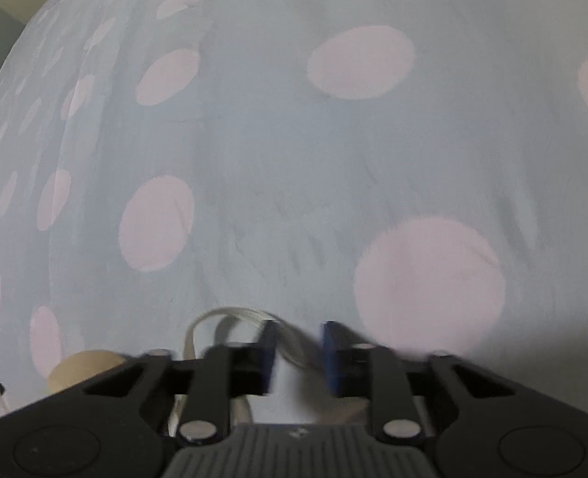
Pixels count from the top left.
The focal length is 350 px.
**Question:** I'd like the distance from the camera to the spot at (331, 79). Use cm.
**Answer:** It's about 20.7 cm away.

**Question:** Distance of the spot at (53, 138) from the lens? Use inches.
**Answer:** Around 14.0 in.

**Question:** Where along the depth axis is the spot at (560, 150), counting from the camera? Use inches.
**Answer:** About 5.5 in.

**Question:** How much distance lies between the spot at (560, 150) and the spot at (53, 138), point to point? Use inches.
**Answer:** approx 20.0 in

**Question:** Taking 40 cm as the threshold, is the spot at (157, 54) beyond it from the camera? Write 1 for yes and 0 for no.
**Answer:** 0

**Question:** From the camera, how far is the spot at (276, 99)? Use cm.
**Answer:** Estimated at 21.7 cm.

